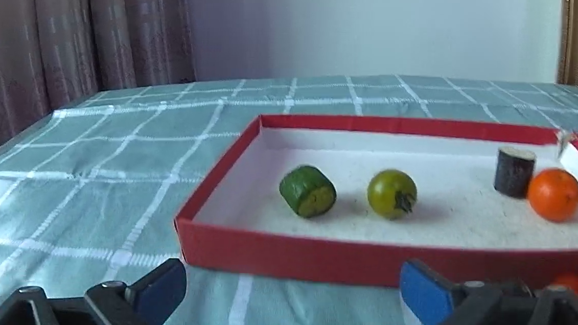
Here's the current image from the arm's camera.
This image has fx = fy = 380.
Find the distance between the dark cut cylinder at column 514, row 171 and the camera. 27cm
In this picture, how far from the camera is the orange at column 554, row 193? 23cm
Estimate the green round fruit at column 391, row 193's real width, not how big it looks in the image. 3cm
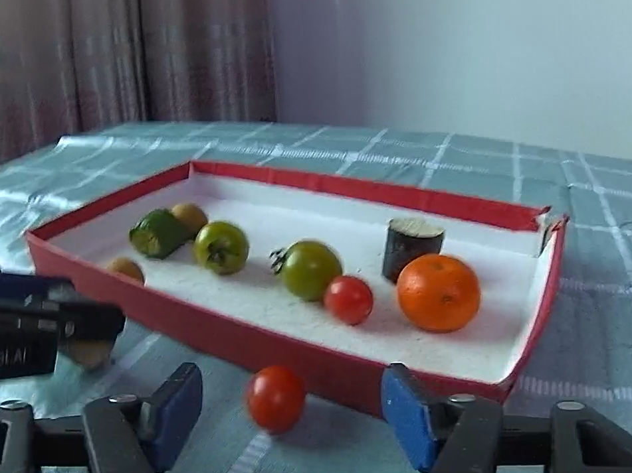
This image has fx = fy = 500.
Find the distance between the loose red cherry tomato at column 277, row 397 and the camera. 19cm
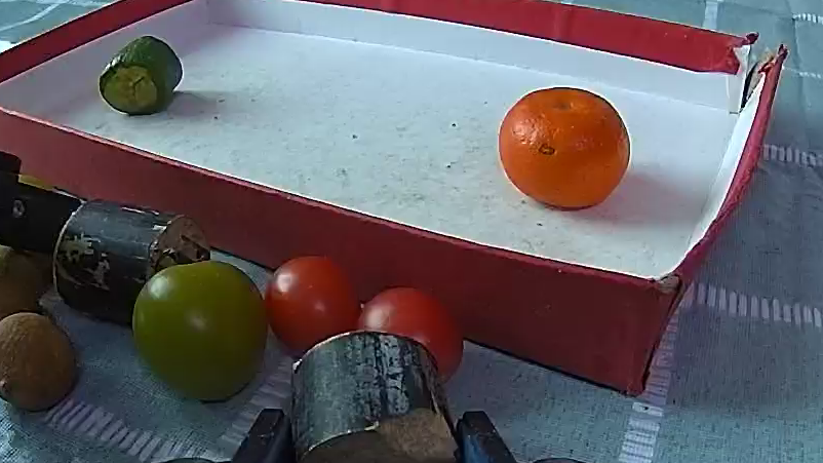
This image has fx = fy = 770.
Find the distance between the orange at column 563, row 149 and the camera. 24cm
